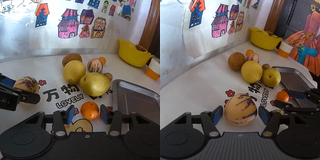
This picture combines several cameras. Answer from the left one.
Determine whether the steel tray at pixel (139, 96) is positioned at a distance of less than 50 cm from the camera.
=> yes
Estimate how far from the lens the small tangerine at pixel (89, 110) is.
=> 147 mm
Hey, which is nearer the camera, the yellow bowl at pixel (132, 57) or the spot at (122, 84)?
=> the spot at (122, 84)
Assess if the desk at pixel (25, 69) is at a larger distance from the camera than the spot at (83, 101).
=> yes
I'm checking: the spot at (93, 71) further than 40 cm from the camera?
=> no
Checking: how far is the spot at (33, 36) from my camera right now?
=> 240 mm
